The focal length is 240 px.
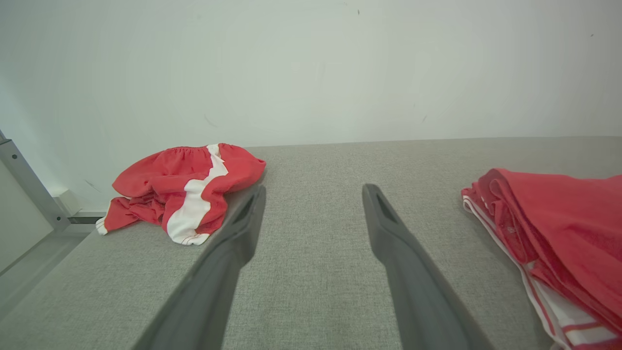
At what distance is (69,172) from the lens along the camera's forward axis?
2.414ft

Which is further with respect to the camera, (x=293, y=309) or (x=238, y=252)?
(x=293, y=309)

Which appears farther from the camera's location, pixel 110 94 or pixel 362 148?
pixel 110 94

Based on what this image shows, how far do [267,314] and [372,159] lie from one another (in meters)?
0.29

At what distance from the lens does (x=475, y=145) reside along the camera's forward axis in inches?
16.89

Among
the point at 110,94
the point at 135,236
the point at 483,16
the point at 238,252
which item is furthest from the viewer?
the point at 110,94

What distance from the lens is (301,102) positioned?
61.6cm

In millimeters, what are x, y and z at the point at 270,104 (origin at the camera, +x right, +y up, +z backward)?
(-105, 213, -622)

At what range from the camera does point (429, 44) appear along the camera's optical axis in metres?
0.54

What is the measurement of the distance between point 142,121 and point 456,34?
0.84m

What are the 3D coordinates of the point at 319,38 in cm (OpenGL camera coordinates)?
(2.0, 34.4, -54.6)

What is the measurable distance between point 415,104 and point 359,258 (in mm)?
521

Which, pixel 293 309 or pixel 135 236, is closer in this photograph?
pixel 293 309

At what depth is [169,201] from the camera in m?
0.28

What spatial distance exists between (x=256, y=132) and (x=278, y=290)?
0.52 metres

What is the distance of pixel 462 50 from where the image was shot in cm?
54.4

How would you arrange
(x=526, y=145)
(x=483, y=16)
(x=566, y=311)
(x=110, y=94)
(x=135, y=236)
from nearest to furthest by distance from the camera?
(x=566, y=311), (x=135, y=236), (x=526, y=145), (x=483, y=16), (x=110, y=94)

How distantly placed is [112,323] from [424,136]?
0.71m

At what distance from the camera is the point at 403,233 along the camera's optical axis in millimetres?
81

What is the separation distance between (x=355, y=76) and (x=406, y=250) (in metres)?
0.59

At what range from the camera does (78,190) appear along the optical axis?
76.7 cm

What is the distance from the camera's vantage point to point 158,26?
0.55 meters

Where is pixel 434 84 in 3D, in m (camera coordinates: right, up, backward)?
(0.308, 0.253, -0.582)
